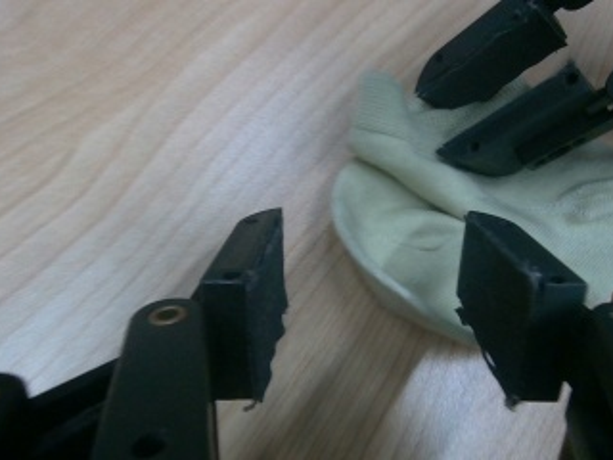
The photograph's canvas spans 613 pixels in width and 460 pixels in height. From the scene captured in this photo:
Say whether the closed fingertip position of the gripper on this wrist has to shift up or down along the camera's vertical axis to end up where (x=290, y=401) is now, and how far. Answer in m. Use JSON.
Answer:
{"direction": "down", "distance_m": 0.034}

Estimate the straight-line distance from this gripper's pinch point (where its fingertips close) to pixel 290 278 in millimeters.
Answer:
23

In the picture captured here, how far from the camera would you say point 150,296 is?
4.30 inches

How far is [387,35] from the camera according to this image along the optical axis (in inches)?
6.14

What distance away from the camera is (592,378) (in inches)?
2.37

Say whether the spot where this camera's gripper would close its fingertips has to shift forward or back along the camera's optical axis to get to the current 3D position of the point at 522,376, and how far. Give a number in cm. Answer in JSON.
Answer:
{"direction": "back", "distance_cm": 4.4}

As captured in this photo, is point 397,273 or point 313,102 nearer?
point 397,273

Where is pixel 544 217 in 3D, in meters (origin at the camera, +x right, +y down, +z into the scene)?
(0.070, -0.004, 0.116)

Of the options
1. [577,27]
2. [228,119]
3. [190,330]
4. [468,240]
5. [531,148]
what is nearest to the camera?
[190,330]

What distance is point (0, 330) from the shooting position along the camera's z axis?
0.10m

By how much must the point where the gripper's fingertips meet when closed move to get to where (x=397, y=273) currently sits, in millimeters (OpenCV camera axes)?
(8, 5, 3)

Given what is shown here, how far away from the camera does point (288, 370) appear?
4.14 inches

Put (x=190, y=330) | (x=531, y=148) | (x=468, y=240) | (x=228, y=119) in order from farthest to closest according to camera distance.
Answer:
(x=228, y=119), (x=531, y=148), (x=468, y=240), (x=190, y=330)

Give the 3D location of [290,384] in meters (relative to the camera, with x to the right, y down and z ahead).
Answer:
(-0.004, 0.038, 0.104)

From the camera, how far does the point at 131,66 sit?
137 mm

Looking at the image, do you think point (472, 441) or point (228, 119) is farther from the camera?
point (228, 119)

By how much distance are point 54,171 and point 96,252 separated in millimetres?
28

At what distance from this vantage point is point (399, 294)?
10.5 cm

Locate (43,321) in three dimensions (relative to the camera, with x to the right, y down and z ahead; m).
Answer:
(-0.063, 0.022, 0.105)

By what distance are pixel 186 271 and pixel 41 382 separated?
4.0 centimetres

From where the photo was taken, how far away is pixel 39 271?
109mm

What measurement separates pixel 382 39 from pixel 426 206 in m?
0.07

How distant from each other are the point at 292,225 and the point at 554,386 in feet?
0.25

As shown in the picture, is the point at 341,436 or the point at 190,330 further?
the point at 341,436

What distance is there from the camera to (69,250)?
0.367 ft

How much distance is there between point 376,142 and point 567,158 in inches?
2.65

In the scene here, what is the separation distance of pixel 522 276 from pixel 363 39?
118 mm
